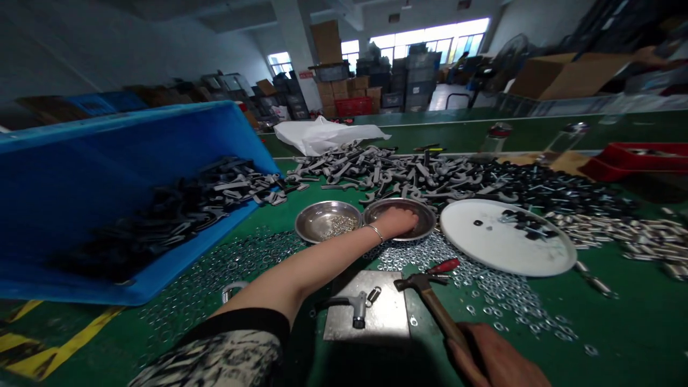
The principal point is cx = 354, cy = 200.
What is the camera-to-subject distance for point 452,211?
0.475 metres

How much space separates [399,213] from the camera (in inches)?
16.69

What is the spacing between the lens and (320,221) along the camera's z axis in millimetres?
510

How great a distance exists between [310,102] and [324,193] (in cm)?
453.1

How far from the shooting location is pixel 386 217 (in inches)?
15.77

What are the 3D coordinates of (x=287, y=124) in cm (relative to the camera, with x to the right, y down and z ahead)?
(-43.5, -65.5, 108.7)

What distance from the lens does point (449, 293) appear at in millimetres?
340

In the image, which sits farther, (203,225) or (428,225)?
(203,225)

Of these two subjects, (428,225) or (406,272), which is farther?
(428,225)

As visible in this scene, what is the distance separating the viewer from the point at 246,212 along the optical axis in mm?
606

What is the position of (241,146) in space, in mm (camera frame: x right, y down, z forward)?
(-407, -257, 602)

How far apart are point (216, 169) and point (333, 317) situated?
0.712 m

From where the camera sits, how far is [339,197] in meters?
0.641

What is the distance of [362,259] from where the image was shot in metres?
0.416

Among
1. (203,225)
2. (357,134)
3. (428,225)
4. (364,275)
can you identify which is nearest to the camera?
(364,275)

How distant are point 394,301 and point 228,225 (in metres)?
0.568

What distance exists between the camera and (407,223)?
0.388m

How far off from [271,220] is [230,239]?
0.133m

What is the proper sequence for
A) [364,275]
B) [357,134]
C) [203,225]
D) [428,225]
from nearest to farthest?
[364,275], [428,225], [203,225], [357,134]

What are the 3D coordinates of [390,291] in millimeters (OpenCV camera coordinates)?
(72, 248, 339)

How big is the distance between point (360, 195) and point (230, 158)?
53.4 cm

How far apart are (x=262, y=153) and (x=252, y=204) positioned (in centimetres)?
26.3
